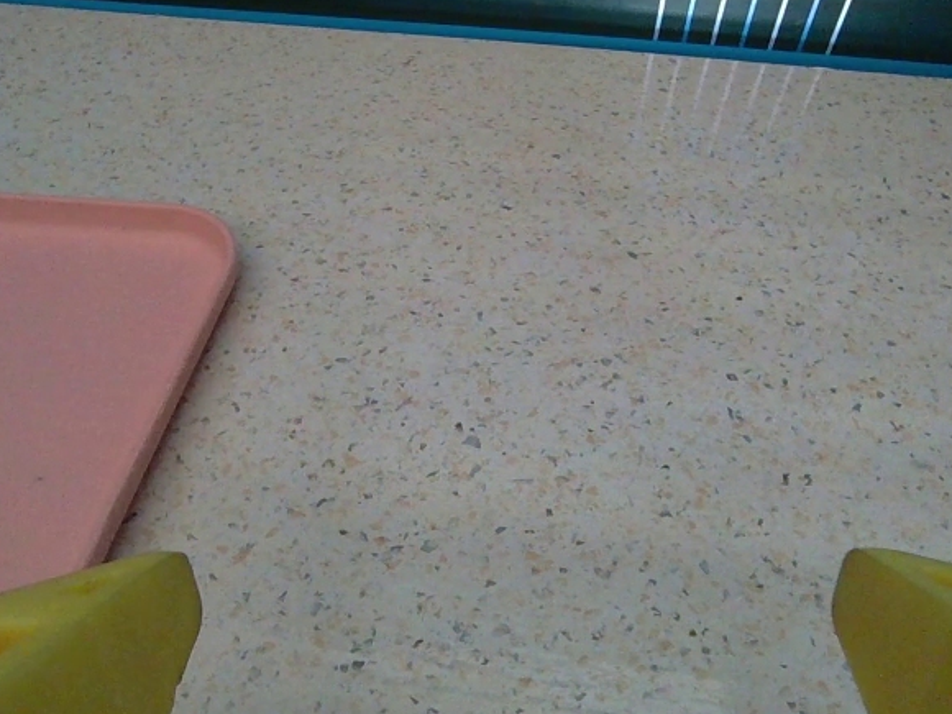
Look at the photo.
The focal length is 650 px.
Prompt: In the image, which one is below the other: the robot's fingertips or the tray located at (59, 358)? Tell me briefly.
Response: In the image, the robot's fingertips are below the tray located at (59, 358).

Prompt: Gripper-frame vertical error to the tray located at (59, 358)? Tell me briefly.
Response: It's 0.9in down.

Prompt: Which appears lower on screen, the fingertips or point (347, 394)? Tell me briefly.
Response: In the shot, the fingertips appear lower than point (347, 394).

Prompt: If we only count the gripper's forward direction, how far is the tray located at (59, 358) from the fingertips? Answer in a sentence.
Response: Measured along the approach axis, the fingertips are short of the tray located at (59, 358) by 4.6in.

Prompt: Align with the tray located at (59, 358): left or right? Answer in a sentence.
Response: Measured against the claw, the tray located at (59, 358) lies left.

